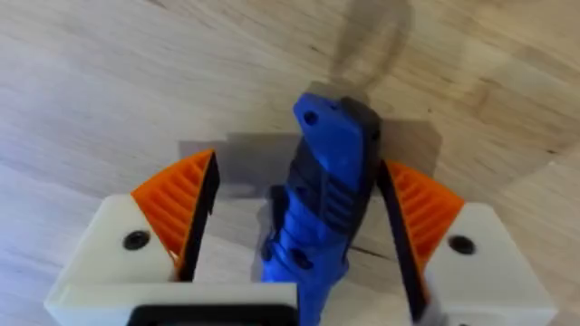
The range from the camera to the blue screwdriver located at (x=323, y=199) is 18 cm.
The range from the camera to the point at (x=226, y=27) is 18 cm.
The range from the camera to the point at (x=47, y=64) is 19 cm.
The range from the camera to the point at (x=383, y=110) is 19 cm.
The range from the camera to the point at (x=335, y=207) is 18 cm.
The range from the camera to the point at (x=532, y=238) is 23 cm.
